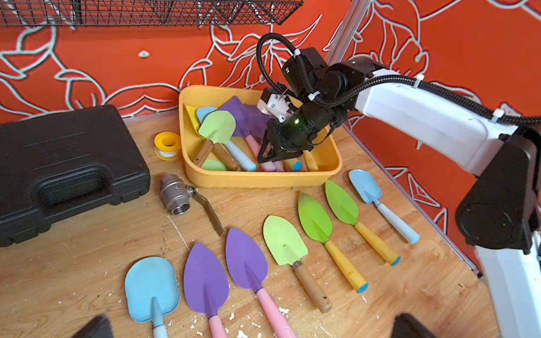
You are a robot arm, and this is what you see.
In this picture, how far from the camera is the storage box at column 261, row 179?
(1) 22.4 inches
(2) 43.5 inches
1
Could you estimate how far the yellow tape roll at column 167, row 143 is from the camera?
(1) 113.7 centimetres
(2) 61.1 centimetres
2
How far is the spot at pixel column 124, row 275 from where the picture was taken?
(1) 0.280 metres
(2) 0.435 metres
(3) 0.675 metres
2
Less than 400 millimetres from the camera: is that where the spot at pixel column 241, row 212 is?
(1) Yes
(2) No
2
